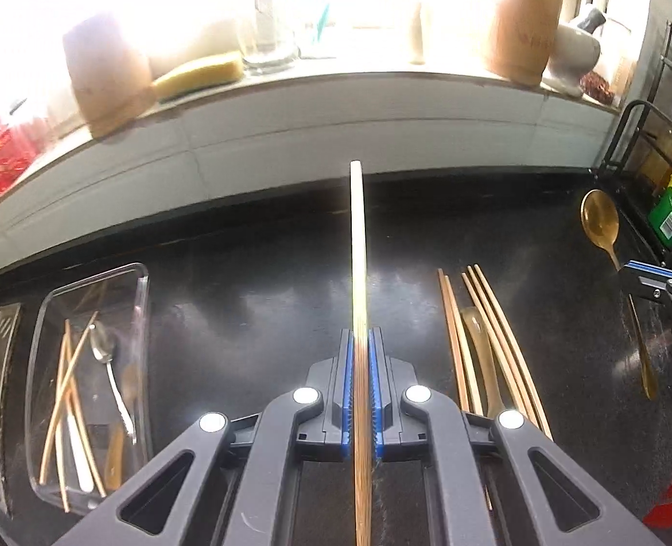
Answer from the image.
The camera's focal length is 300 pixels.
**Give the depth of the silver spoon at [106, 351] relative to the camera. Tell me briefly.**
The z-distance from the camera to the silver spoon at [106, 351] is 262 millimetres.

**Let me know the depth of the spot at pixel [246, 89]. Tell me briefly.**
The spot at pixel [246, 89] sits 247 millimetres from the camera.

**what is distance of the spot at pixel [120, 324] to the camera
Tell me briefly.**
The spot at pixel [120, 324] has a depth from the camera of 283 millimetres.

**From the camera, how far is the spot at pixel [486, 79]? Tell me briefly.**
The z-distance from the camera to the spot at pixel [486, 79] is 262 millimetres.

**Estimate the camera's range to the spot at pixel [291, 430]. Tell me briefly.**
The distance from the camera to the spot at pixel [291, 430] is 69 millimetres.

